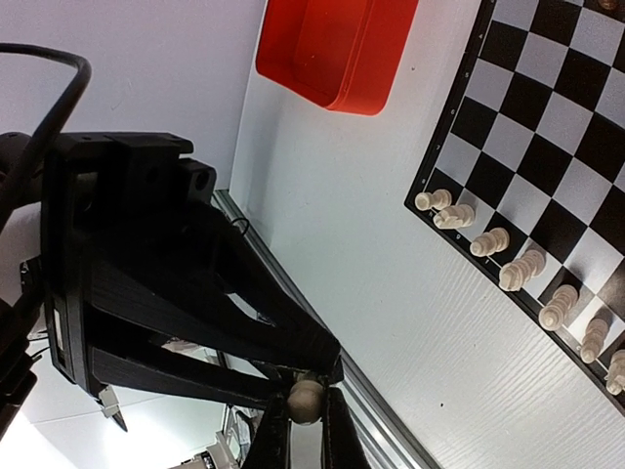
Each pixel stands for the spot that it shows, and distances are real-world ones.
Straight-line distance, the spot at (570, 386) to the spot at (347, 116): 13 in.
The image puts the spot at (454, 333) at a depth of 11 in.
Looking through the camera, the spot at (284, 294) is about 4 in away.
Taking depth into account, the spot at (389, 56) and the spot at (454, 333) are 10 in apart.
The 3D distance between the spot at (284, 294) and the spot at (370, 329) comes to 11 in.
